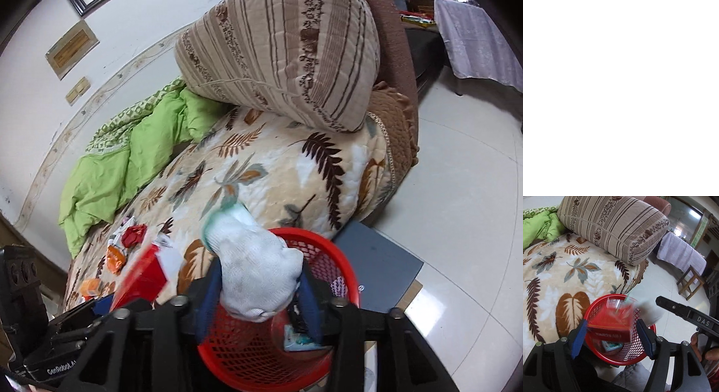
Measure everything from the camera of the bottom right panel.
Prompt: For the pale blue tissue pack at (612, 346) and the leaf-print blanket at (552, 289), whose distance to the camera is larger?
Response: the pale blue tissue pack

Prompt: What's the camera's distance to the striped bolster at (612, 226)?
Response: approximately 0.352 meters

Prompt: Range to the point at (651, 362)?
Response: approximately 0.578 meters

